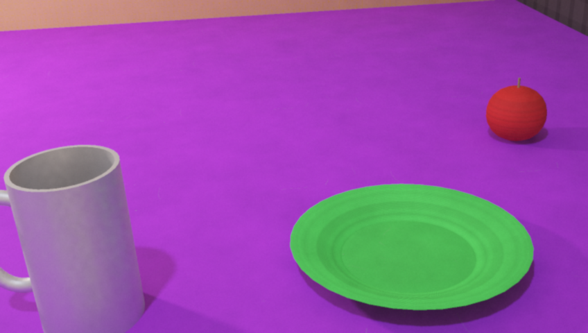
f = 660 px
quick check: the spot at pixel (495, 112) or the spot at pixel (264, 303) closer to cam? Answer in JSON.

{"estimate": "spot at pixel (264, 303)"}

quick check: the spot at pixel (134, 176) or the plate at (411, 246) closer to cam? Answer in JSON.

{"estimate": "plate at (411, 246)"}

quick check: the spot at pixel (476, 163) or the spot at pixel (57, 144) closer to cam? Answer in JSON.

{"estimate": "spot at pixel (476, 163)"}

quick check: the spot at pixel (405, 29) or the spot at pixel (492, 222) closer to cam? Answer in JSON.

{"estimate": "spot at pixel (492, 222)"}

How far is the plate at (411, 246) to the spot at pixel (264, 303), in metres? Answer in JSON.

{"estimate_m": 0.126}

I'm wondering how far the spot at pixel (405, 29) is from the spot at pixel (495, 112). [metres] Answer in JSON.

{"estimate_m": 0.525}

